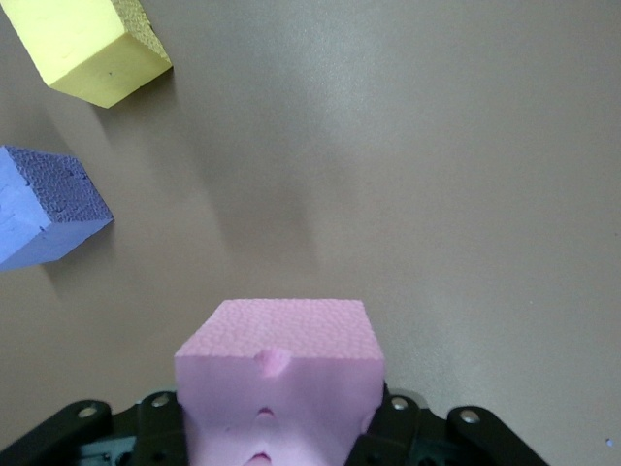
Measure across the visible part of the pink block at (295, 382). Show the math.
Physical size ≈ 5.3 cm
Edges: (177, 382), (382, 382)
Size in pixels = 382 - 177 = 205 px
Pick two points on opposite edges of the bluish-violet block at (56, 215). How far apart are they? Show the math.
Physical size ≈ 8.1 cm
Edges: (56, 154), (56, 259)
Size in pixels = 259 - 154 = 105 px
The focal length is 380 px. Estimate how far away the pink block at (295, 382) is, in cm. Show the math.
Distance from the camera = focal length * physical size / size in pixels = 380 * 5.3 / 205 = 9.8 cm
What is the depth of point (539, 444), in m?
0.283
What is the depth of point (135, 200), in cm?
29.2
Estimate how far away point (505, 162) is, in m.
0.262
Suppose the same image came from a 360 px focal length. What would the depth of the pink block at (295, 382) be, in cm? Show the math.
Distance from the camera = focal length * physical size / size in pixels = 360 * 5.3 / 205 = 9.3 cm
